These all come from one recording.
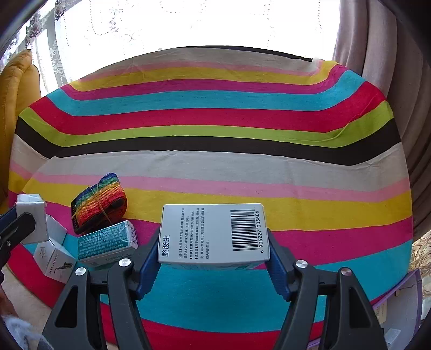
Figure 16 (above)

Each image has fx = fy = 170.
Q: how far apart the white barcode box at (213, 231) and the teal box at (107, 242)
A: About 11.2 centimeters.
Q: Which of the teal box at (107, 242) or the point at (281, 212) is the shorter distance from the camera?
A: The teal box at (107, 242).
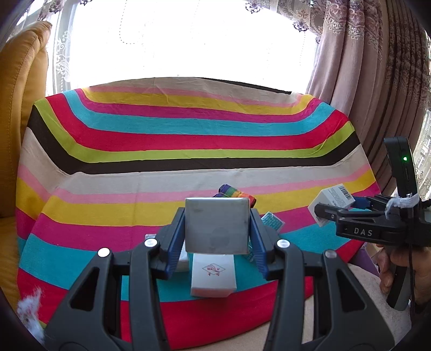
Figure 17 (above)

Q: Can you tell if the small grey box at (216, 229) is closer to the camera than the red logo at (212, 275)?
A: Yes.
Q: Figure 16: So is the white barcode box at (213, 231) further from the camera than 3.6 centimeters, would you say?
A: Yes.
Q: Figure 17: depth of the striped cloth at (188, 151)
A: About 37.8 centimeters.
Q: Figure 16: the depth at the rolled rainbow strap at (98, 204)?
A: About 15.0 centimeters.
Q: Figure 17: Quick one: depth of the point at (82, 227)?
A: About 16.9 centimeters.
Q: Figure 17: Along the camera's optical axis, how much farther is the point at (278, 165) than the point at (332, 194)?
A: About 19.6 centimeters.
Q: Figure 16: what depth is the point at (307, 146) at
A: About 26.1 centimeters.
